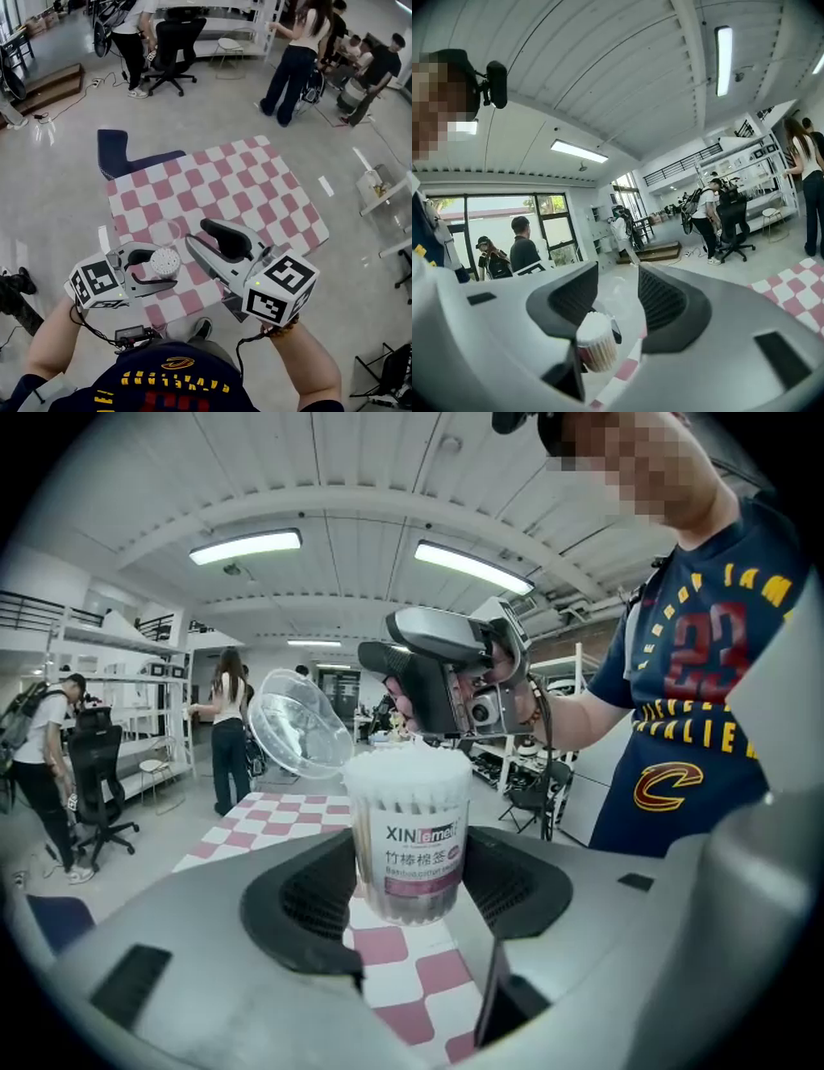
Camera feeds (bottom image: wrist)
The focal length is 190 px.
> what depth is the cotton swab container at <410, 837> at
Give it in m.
0.063 m, roughly.
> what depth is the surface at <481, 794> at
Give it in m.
2.823 m, roughly.
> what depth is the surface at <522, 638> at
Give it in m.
0.172 m, roughly.
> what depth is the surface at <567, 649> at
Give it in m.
2.348 m, roughly.
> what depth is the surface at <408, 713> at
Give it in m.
0.196 m, roughly.
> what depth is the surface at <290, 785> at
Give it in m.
2.474 m, roughly.
